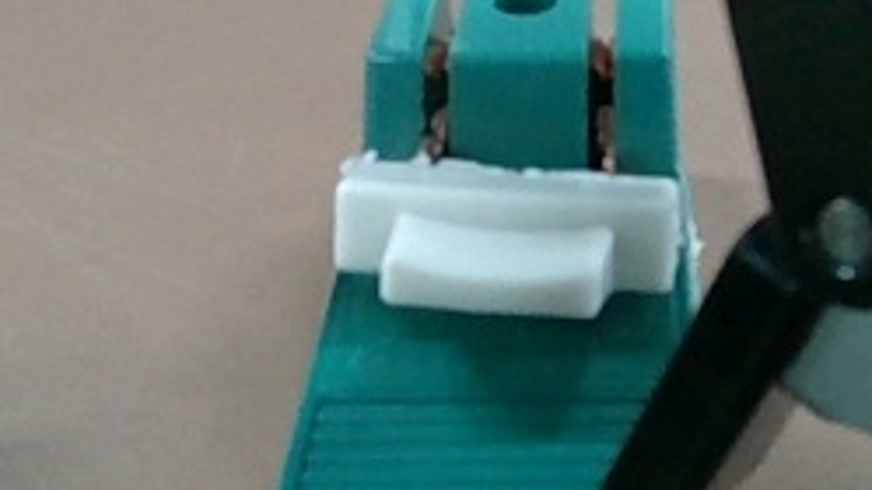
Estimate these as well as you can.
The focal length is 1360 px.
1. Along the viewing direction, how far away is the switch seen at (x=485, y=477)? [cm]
It's 13.2 centimeters away.
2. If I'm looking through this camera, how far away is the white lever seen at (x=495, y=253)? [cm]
Looks like 14.1 centimeters.
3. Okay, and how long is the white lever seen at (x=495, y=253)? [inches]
close to 1.5 inches
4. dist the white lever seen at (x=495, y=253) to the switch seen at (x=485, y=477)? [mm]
approx 23 millimeters
